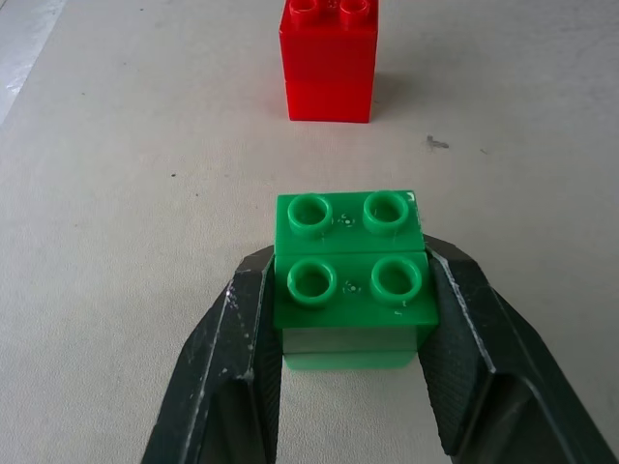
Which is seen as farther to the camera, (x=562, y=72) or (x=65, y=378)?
(x=562, y=72)

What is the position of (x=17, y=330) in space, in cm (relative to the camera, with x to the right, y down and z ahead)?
(-9.5, 3.1, 12.2)

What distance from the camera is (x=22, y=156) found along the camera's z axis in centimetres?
15.7

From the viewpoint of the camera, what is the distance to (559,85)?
15.9 centimetres

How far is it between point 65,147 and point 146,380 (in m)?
0.107

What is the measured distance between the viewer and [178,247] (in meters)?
0.133

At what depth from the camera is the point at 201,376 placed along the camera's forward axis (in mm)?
61

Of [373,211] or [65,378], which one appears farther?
[65,378]

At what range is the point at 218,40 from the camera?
18.5 cm

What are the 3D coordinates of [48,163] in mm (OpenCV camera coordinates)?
(-107, -29, 154)

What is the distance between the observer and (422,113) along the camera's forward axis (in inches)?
6.08

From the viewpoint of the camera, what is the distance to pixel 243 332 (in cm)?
6.5

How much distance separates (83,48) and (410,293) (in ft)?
0.668

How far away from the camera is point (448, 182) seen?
139 millimetres

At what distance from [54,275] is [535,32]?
22.7 centimetres

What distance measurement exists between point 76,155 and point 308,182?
9.7 cm

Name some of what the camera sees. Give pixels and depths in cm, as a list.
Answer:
- green cube (350, 276): 7.8 cm

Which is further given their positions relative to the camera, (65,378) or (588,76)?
(588,76)
